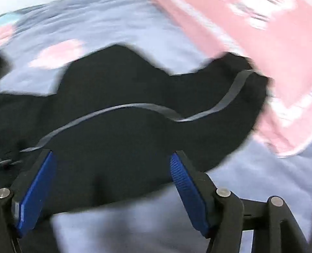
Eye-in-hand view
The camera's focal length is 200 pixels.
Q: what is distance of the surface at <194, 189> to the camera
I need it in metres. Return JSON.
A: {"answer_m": 0.087}
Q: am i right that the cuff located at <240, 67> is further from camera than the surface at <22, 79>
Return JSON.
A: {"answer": false}
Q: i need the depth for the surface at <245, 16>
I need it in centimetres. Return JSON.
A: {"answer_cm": 31.7}
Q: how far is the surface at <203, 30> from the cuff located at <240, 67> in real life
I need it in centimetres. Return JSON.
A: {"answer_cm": 15.3}
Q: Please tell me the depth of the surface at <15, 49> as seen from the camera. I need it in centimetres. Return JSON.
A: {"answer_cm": 46.5}
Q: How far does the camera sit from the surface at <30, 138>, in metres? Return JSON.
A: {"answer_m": 0.254}
